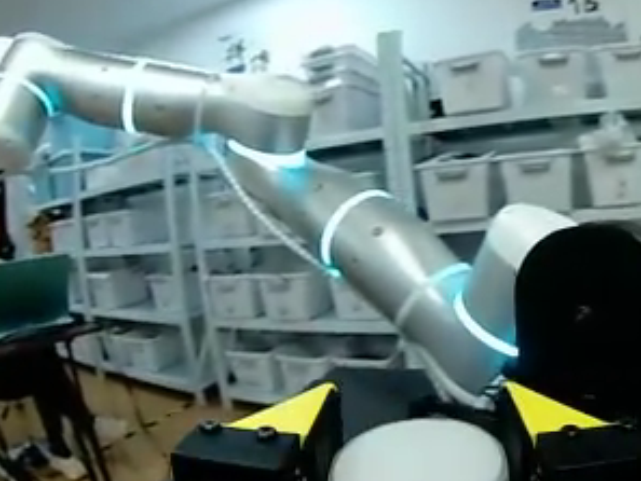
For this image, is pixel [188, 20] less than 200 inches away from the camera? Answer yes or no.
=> Yes.
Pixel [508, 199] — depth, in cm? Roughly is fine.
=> Approx. 156 centimetres.
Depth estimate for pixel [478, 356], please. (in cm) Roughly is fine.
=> Approx. 33 centimetres.
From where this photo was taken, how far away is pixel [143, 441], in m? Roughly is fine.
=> Approx. 1.97 metres.
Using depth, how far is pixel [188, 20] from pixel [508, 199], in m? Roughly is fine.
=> Approx. 2.76 metres.
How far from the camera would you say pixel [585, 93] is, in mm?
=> Approx. 1485 millimetres.
